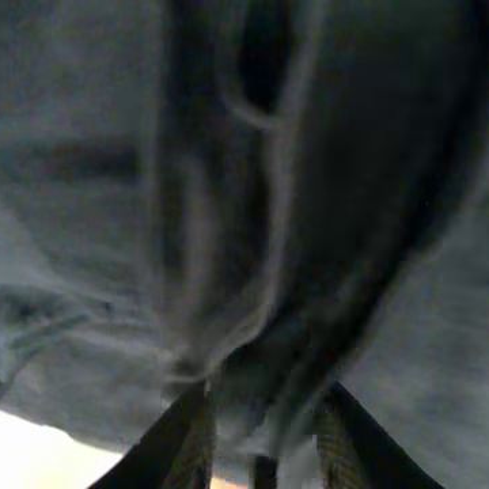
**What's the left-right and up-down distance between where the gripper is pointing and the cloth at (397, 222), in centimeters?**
2.6 cm to the right / 3.9 cm up.

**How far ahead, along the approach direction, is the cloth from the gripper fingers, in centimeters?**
Approx. 0.9 cm.

